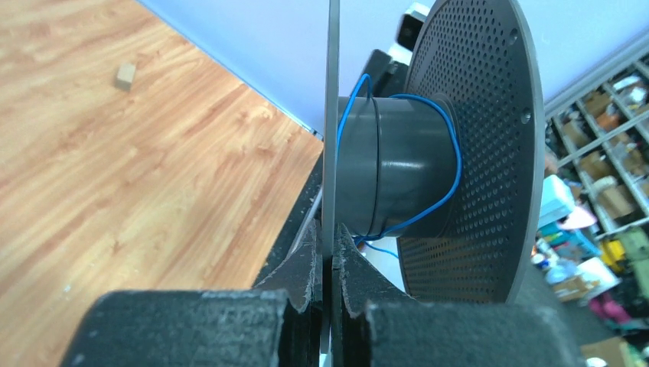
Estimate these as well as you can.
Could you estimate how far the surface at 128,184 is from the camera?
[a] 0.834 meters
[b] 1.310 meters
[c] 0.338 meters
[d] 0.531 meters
d
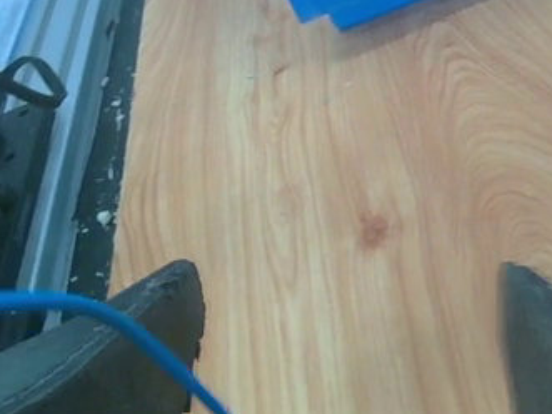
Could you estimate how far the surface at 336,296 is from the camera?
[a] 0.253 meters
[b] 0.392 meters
a
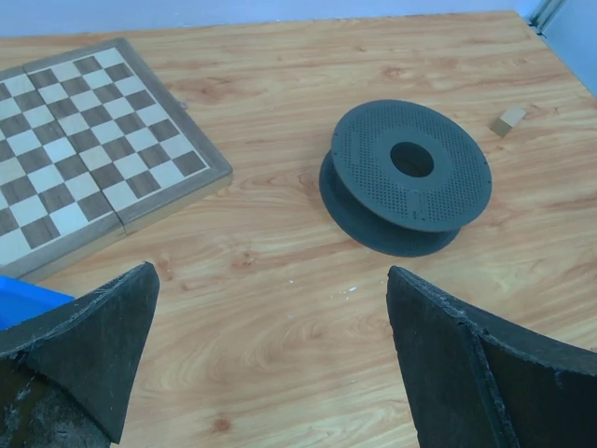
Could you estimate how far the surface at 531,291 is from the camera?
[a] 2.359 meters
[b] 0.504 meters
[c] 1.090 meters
b
